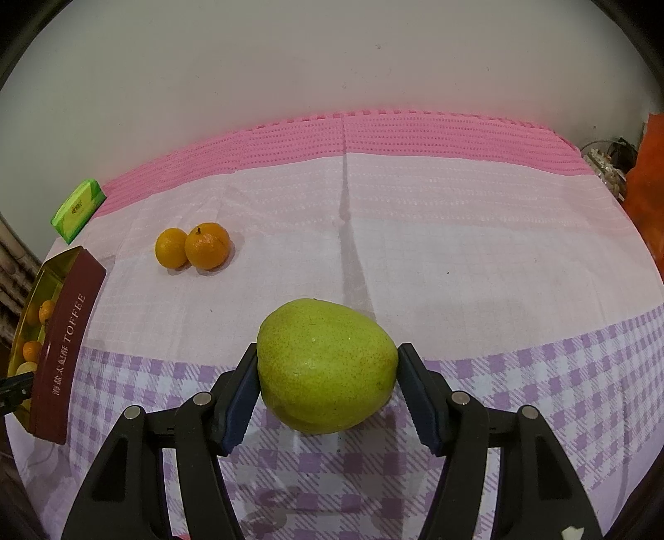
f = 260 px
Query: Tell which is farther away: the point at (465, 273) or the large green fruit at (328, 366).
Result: The point at (465, 273).
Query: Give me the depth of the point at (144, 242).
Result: About 24.1 cm.
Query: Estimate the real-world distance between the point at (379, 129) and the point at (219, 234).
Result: About 26.8 cm.
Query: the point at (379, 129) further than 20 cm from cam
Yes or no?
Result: Yes.
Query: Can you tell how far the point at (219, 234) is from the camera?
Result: About 19.1 cm.
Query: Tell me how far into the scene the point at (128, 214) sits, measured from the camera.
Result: About 28.9 cm.
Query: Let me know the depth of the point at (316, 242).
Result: About 20.4 cm.
